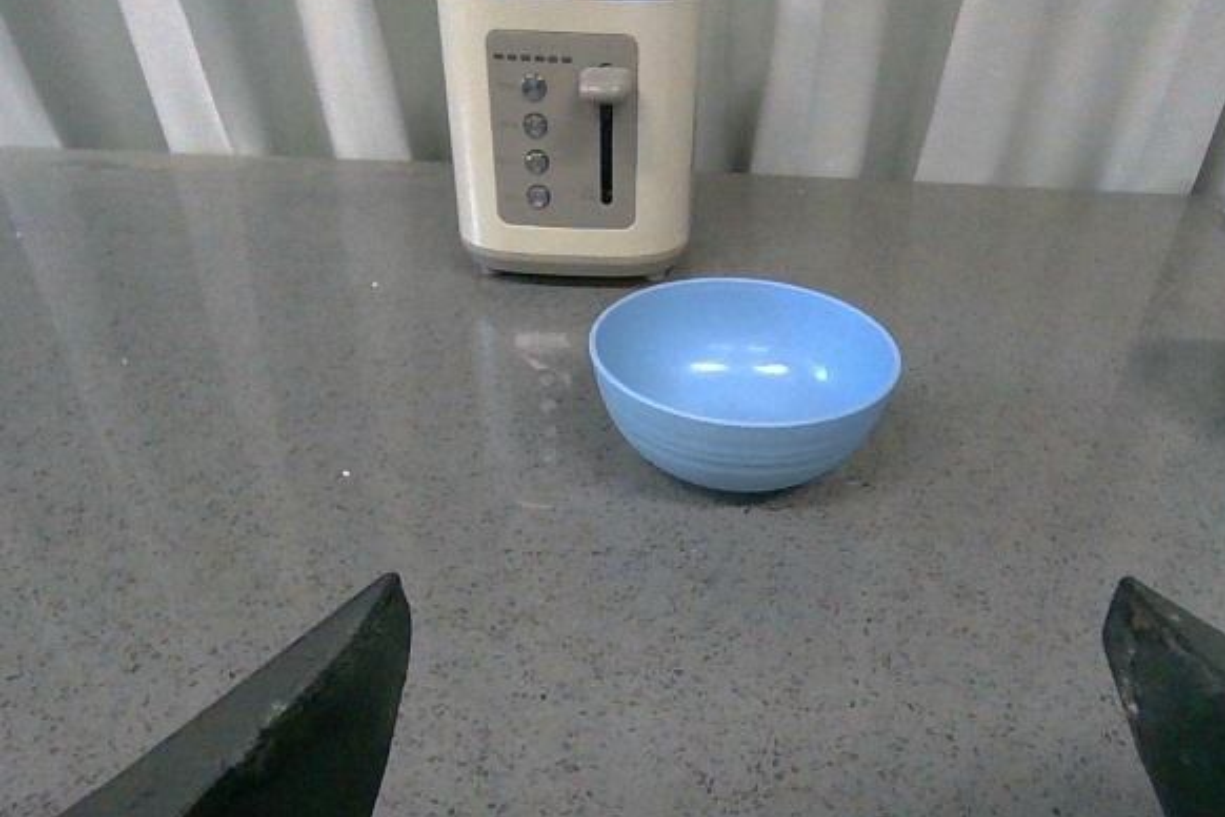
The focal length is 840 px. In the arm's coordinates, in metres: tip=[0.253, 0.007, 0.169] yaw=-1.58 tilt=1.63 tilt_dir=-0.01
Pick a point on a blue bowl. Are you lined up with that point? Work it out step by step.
Blue bowl: pixel (741, 382)
Where the gripper would land if lowered straight down: below the image
Offset right in the image ≈ 0.029 m
Offset up in the image ≈ 0.307 m
Image right, in the arm's axes = (cos(yaw), sin(yaw)) = (cos(-1.58), sin(-1.58)) = (-0.009, -1.000)
Image up, in the arm's axes = (-sin(yaw), cos(yaw)) = (1.000, -0.009)
Move = offset right · image right + offset up · image up = 0.029 · (-0.009, -1.000) + 0.307 · (1.000, -0.009) = (0.307, -0.032) m
Goal = tip + move = (0.253, 0.007) + (0.307, -0.032) = (0.560, -0.025) m
Length of the move = √(0.307² + (-0.032)²) = 0.309 m
Lined up (within 0.02 m)? 0.309 ≥ 0.02, so no
